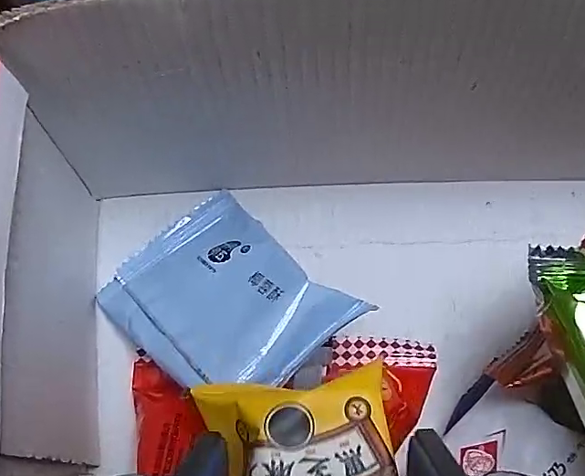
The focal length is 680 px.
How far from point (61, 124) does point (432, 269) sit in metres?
0.134

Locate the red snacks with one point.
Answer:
(400,380)

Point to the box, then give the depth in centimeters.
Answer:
(418, 79), 18.6 centimeters

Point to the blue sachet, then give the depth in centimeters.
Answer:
[224, 298], 20.8 centimeters

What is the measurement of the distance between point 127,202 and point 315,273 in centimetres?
7.5

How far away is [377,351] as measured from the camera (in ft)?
0.737

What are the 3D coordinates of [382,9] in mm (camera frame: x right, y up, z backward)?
(22, 56, -160)

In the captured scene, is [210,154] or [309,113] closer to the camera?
[309,113]

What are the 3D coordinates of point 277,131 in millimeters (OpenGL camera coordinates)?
(-5, 34, -214)

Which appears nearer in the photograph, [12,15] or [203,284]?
[12,15]

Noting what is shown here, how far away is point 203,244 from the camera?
22.7 cm

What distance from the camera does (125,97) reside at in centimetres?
19.1

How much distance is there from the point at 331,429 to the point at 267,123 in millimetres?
100

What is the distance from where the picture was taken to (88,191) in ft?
0.781

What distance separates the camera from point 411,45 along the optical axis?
0.564 ft

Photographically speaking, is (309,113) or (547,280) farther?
(309,113)

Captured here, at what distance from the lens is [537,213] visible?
24.2 centimetres

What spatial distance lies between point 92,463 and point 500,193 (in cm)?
17.4

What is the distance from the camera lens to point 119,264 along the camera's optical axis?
244 mm

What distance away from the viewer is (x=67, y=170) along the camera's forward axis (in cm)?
21.6
